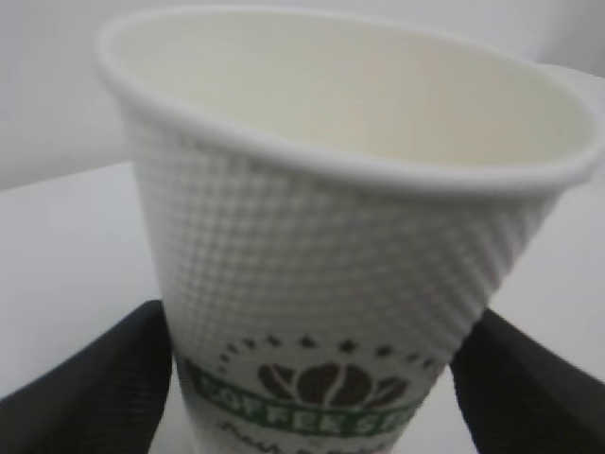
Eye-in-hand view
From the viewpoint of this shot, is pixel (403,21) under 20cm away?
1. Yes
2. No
2
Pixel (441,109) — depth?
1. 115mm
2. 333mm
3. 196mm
1
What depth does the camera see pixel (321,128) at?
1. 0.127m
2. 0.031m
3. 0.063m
1
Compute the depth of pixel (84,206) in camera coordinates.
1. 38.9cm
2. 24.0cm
2
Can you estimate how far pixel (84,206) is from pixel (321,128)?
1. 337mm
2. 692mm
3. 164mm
3
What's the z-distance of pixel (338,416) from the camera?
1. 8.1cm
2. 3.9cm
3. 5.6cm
1
